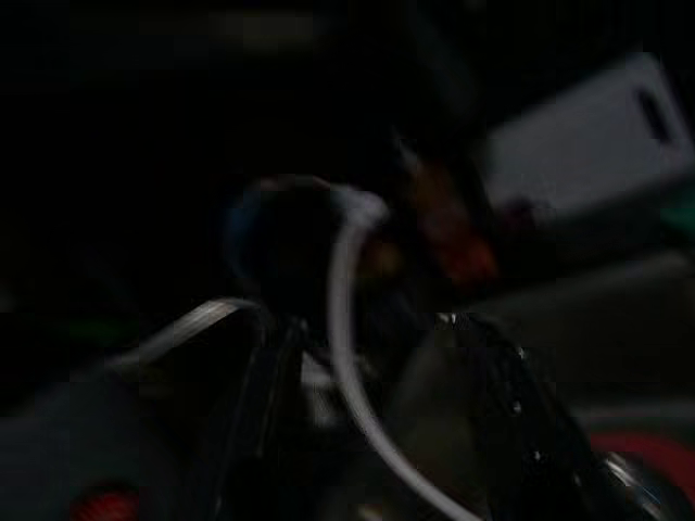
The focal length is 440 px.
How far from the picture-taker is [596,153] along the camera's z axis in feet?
2.245

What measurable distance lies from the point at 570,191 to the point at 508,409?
740mm

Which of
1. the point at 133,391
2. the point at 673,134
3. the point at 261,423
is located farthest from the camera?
the point at 673,134

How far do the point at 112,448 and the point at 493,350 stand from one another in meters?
0.288

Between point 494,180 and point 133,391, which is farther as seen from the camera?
point 494,180

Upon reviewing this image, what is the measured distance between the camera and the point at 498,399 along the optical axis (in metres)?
0.074

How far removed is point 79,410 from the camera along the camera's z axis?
0.275 m

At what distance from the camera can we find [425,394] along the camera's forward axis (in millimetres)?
541

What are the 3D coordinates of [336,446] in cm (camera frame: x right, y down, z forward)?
(-1.7, 21.1, 49.5)

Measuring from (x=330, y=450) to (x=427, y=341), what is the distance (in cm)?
20.8

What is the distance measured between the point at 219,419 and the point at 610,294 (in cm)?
56.4

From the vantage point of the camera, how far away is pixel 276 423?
0.069 m

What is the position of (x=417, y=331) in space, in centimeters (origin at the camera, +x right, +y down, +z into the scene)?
(10.0, 10.8, 66.0)

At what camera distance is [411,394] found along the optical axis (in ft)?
1.760

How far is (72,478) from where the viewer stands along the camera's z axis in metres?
0.262

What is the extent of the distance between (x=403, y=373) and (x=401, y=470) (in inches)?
9.30

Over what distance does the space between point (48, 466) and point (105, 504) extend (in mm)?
41

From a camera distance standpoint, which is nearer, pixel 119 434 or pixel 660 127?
pixel 119 434

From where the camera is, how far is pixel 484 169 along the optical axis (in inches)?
31.26

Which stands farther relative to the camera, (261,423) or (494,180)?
(494,180)

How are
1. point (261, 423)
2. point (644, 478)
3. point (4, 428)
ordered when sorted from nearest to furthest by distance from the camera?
point (261, 423) → point (4, 428) → point (644, 478)

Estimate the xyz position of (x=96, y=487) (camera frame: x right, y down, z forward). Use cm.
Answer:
(-15.6, 14.0, 26.8)

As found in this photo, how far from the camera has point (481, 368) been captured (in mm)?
82
